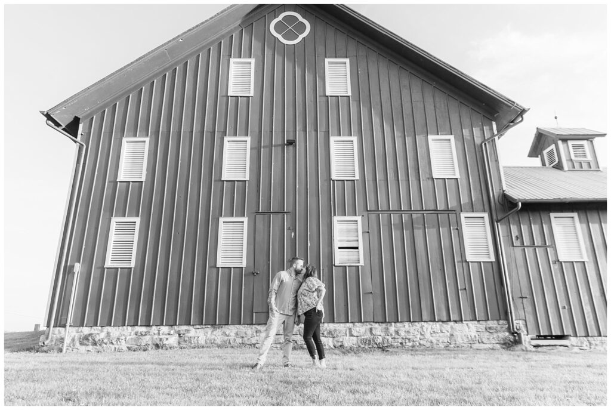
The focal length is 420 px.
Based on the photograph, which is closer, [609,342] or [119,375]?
[119,375]

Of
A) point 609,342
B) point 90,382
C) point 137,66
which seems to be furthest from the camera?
point 137,66

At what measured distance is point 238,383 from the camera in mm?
6449

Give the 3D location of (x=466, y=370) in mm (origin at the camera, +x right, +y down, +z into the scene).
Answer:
(3092, 3166, 7996)

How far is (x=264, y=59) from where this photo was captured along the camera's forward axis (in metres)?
14.4

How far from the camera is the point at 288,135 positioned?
43.8ft

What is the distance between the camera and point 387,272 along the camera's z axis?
39.2 ft

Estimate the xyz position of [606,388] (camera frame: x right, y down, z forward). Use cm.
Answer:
(496, 303, 688)

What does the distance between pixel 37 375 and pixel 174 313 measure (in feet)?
14.2

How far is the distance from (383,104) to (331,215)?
14.1ft

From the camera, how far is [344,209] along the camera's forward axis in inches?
493

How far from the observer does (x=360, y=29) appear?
48.0 ft

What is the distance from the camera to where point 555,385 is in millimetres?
6930

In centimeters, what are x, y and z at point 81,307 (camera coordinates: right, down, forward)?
(-614, 281, 1144)

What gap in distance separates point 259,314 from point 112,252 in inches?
181

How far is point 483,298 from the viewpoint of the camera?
38.8ft

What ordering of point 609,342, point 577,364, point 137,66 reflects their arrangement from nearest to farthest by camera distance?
1. point 577,364
2. point 609,342
3. point 137,66

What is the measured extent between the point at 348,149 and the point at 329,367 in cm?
745

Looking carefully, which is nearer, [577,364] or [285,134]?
[577,364]

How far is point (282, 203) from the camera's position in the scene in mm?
12516

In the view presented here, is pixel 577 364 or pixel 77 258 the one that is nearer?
pixel 577 364

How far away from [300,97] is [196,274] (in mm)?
6569

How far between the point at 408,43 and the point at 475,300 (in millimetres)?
8337
